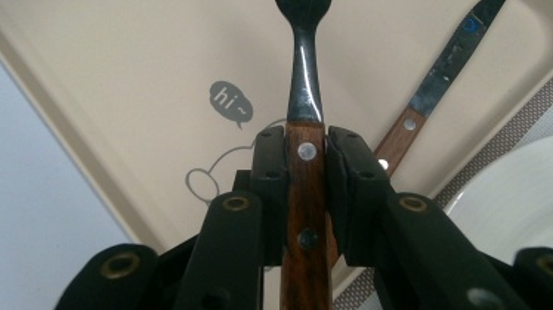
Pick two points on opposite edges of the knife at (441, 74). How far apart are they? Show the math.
Actual size ≈ 1.3 cm
Edges: (432, 68), (451, 81)
Size in pixels = √((451 - 432)² + (81 - 68)²) = 23 px
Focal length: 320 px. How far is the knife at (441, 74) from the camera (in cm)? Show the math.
Distance from the camera = focal length × actual size / size in pixels = 320 × 1.3 / 23 = 18.1 cm
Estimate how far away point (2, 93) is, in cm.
20.1
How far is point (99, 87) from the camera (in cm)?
19.7
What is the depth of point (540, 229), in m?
0.142
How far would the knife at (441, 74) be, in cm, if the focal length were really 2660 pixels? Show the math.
Distance from the camera = focal length × actual size / size in pixels = 2660 × 1.3 / 23 = 150.3 cm
